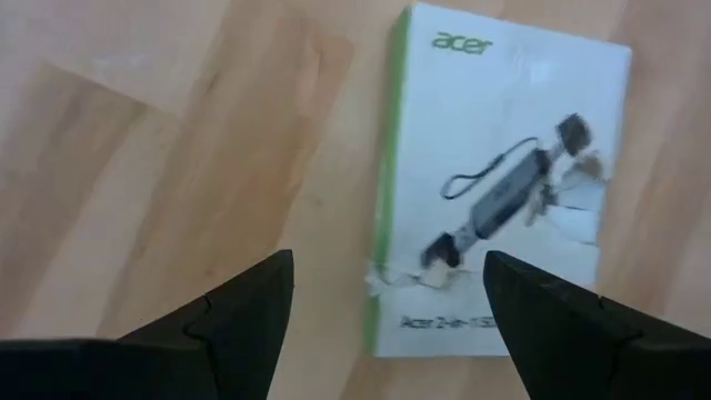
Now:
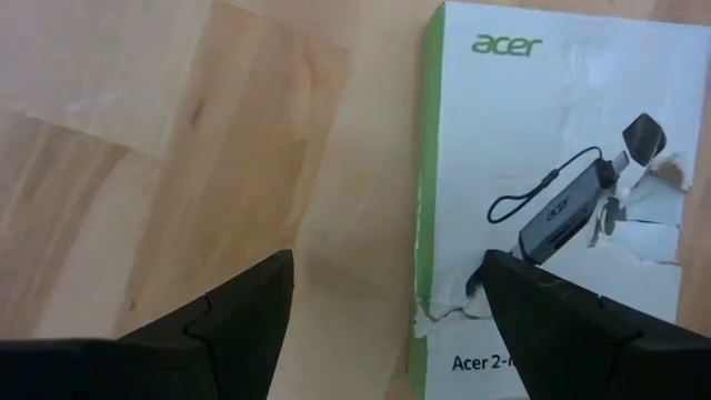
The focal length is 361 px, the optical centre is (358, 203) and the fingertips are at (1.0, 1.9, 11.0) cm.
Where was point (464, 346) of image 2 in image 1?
[413, 307]
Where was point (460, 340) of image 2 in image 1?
[410, 302]
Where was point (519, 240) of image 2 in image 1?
[470, 216]
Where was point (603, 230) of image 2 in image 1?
[539, 212]
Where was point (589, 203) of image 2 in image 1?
[528, 188]
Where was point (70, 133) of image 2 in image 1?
[97, 89]
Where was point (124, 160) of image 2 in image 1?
[145, 117]
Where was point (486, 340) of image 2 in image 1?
[433, 305]
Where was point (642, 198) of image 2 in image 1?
[570, 186]
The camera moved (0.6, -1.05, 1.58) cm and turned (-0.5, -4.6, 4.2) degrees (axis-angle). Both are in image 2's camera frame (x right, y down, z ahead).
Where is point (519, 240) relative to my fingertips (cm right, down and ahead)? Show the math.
In image 1: (470, 216)
Lens distortion: small
Without the rotation = (470, 216) rotated by (0.5, 4.6, -4.2) degrees = (503, 204)
Disparity in y = 204 − 240 = -36 px
Pixels from centre = 204 − 203 = 1 px
Depth = (focal length × move down − pixels from centre × move ahead) / disparity = (361 × (-1.05) − 1 × 1.58) / (-36) = (-379.05 − 1.58) / (-36) = -380.63 / (-36) = 10.6 cm
Right of the camera = (x − centre x) × depth / focal length = (519 − 358) × 10.6 / 361 = 4.7 cm
Down from the camera = (y − centre y) × depth / focal length = (240 − 203) × 10.6 / 361 = 1.1 cm
Offset = (right, down, depth) − fingertips = (4.7, 1.1, 10.6) − (1.0, 1.9, 11.0) = (3.7, -0.8, -0.4) cm
Between the fingers? maybe
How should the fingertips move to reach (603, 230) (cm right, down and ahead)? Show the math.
In image 1: (539, 212)
Lens distortion: small
Without the rotation = (539, 212) rotated by (0.5, 4.6, -4.2) degrees = (577, 194)
Disparity in y = 194 − 230 = -36 px
Pixels from centre = 194 − 203 = -9 px
Depth = (focal length × move down − pixels from centre × move ahead) / disparity = (361 × (-1.05) − (-9) × 1.58) / (-36) = (-379.05 − (-14.22)) / (-36) = -364.83 / (-36) = 10.1 cm
Right of the camera = (x − centre x) × depth / focal length = (603 − 358) × 10.1 / 361 = 6.9 cm
Down from the camera = (y − centre y) × depth / focal length = (230 − 203) × 10.1 / 361 = 0.8 cm
Offset = (right, down, depth) − fingertips = (6.9, 0.8, 10.1) − (1.0, 1.9, 11.0) = (5.9, -1.1, -0.9) cm
Between the fingers? no
